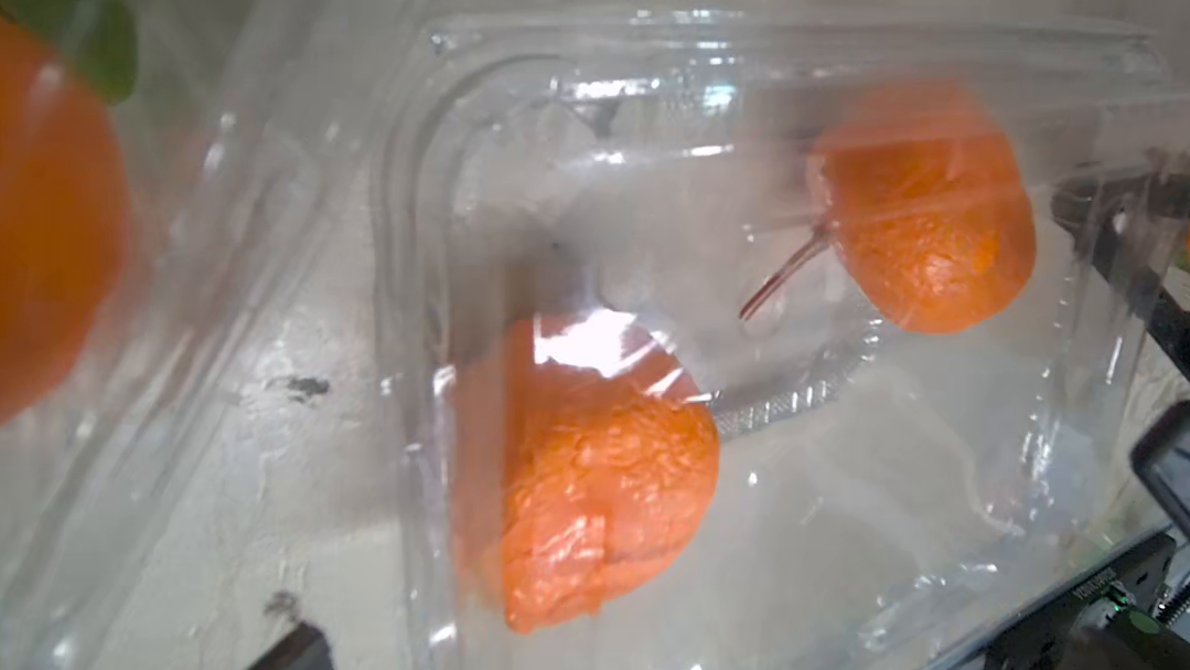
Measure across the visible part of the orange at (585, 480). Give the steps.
Real size ≈ 5.4 cm
Edge pixels: (505, 335), (643, 584)
Size in the image = √((643 - 505)² + (584 - 335)²) = 285 px
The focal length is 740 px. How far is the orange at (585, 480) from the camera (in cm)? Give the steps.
Distance from the camera = focal length · real size / size in the image = 740 · 5.4 / 285 = 14.0 cm
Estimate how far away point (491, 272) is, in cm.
14.4
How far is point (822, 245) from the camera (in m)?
0.195
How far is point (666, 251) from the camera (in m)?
0.168
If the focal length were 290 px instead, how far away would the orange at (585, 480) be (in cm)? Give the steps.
Distance from the camera = focal length · real size / size in the image = 290 · 5.4 / 285 = 5.5 cm
